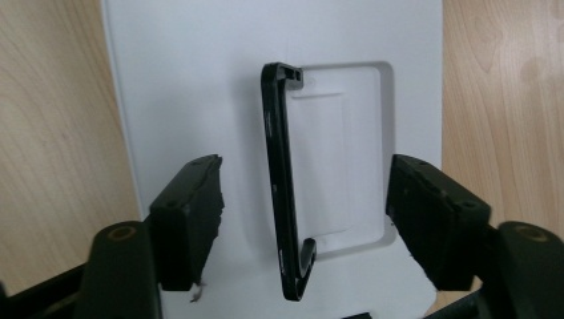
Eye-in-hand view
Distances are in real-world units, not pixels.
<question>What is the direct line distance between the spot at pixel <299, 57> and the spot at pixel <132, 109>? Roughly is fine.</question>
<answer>Roughly 9cm.</answer>
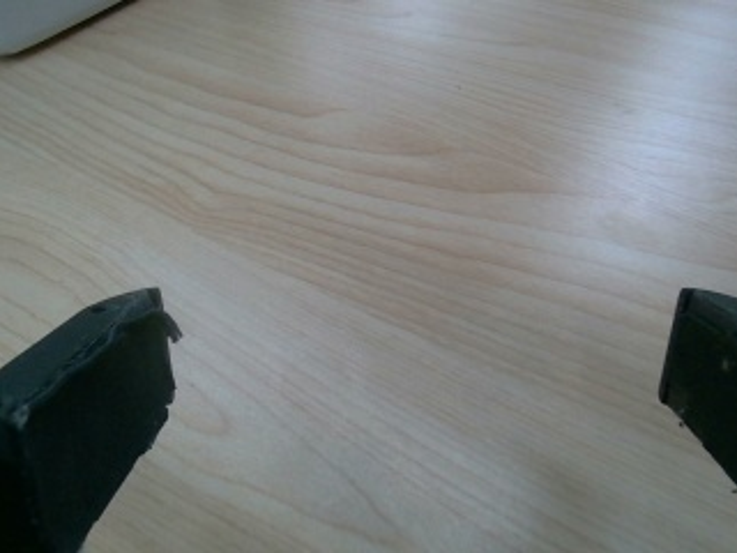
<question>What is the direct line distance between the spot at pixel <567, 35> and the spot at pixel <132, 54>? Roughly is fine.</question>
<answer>Roughly 22cm.</answer>
